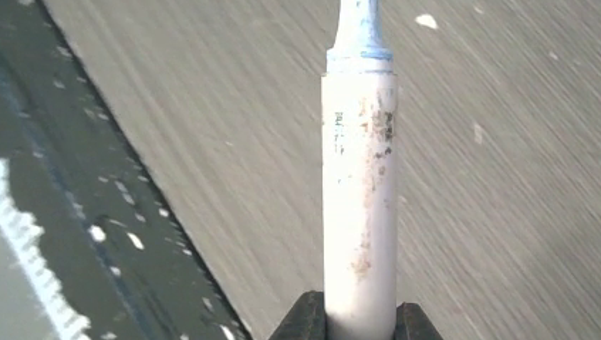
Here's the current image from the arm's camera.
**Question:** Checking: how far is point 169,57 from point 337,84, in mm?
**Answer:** 308 millimetres.

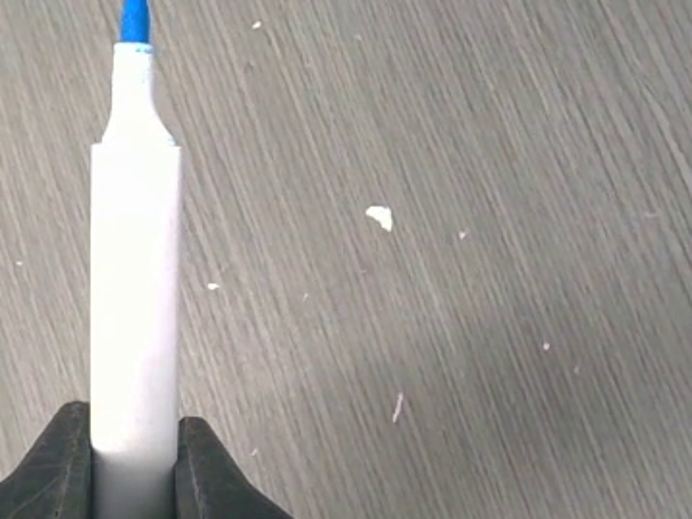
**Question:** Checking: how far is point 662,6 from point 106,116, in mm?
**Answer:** 188 millimetres.

